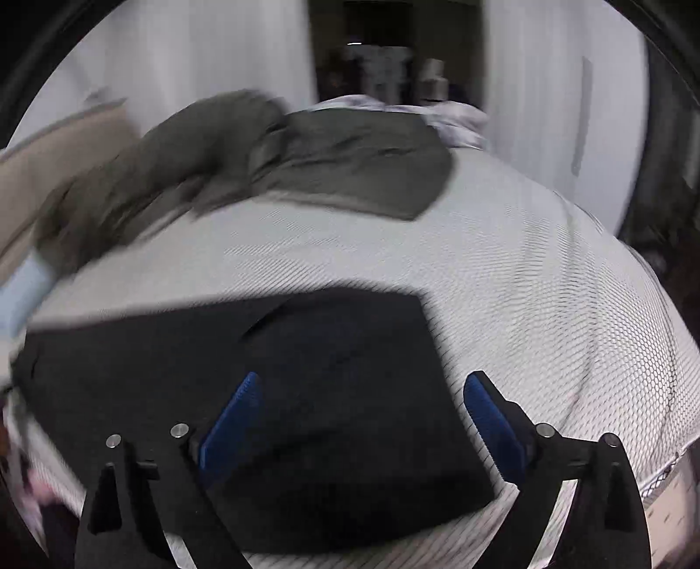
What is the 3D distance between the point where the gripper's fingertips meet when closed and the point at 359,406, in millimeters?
115

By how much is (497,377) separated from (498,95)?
6.690 feet

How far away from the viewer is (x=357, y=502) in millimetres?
168

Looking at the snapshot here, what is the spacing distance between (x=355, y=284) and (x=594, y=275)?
0.413 m

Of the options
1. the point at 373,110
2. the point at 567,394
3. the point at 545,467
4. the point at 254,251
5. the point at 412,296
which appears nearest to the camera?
the point at 545,467

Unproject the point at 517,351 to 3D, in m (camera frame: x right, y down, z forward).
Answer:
(0.178, 0.052, 0.274)

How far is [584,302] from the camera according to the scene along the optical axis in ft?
1.013

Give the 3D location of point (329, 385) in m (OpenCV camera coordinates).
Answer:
(-0.030, 0.074, 0.247)

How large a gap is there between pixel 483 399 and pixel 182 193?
0.956 metres

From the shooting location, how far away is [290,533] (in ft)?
0.474

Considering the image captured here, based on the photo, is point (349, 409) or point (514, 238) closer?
point (349, 409)

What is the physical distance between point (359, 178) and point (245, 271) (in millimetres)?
354

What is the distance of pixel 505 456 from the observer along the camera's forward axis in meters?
0.072

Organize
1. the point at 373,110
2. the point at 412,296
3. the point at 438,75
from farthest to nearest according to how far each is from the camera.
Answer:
the point at 438,75
the point at 373,110
the point at 412,296

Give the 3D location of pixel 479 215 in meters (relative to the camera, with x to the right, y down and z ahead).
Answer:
(0.245, -0.186, 0.511)

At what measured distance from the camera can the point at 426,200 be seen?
1.881ft

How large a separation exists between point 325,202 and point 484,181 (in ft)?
1.490

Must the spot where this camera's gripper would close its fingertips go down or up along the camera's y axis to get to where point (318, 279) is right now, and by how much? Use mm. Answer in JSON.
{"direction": "up", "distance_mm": 75}

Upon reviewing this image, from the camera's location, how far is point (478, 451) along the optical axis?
19.9 centimetres

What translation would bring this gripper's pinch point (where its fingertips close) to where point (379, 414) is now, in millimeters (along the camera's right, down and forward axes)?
(15, 58, 97)

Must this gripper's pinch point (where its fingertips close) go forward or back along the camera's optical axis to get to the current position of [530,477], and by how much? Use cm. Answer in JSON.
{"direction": "back", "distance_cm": 7.7}

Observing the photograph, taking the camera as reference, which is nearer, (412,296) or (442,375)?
(442,375)

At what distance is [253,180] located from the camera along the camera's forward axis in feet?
2.174

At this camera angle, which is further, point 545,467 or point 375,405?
point 375,405

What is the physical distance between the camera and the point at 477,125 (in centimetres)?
114.9

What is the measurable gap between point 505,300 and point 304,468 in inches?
12.26

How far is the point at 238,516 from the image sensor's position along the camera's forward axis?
0.148 metres
